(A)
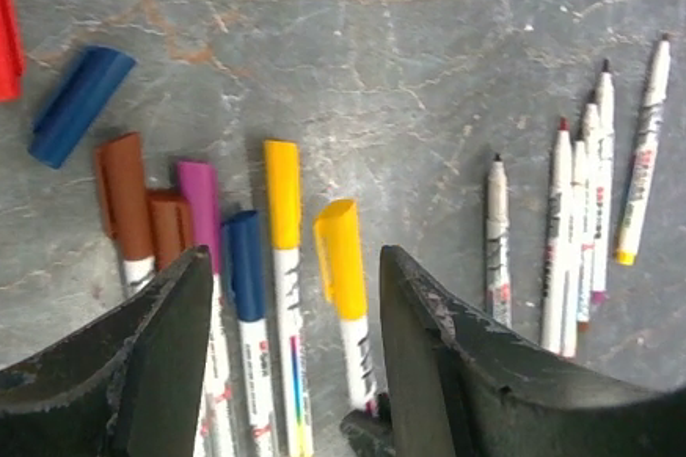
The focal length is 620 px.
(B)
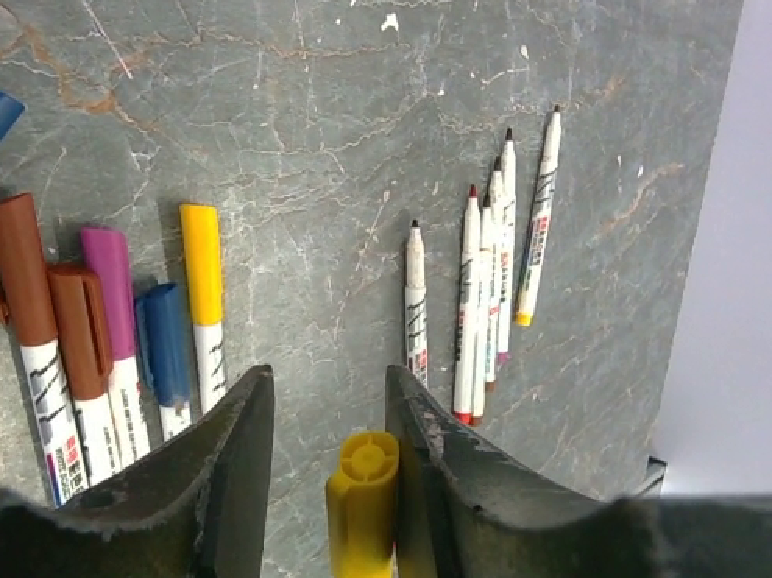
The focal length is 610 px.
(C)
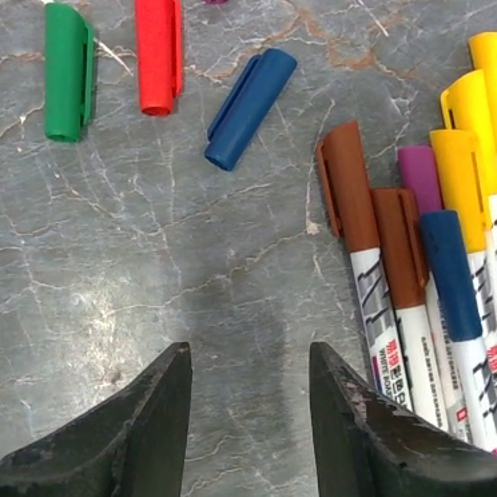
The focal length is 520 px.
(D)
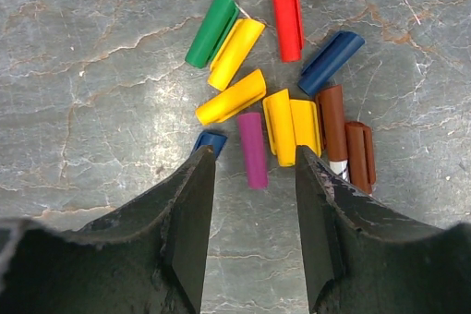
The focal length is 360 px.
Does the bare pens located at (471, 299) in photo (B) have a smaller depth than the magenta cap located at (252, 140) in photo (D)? No.
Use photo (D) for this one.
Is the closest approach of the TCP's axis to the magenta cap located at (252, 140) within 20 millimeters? No.
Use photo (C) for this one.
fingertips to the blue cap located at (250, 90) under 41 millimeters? No.
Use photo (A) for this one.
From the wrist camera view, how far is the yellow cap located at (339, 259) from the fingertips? About 52 millimeters.
